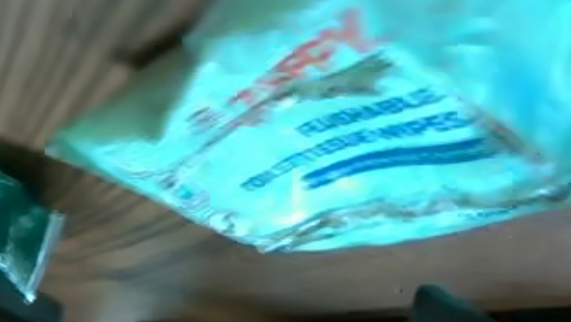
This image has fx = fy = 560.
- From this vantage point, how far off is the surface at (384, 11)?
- 0.076 m
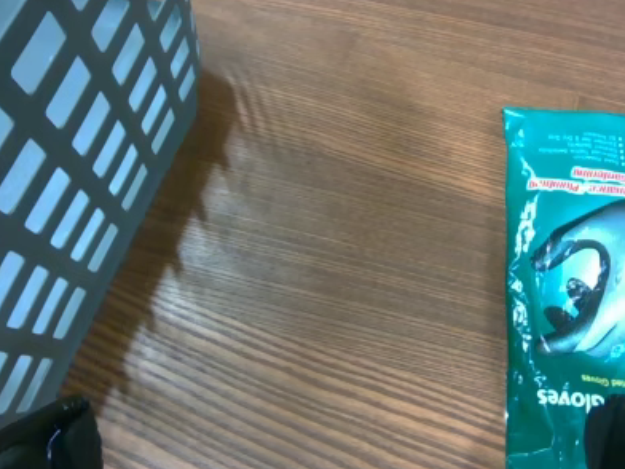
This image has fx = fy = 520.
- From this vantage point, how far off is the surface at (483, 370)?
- 0.293 m
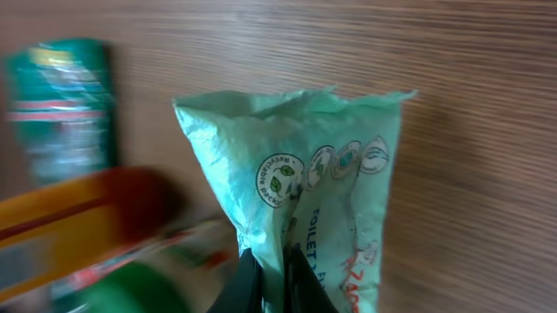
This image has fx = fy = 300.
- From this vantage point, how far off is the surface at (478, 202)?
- 0.124 m
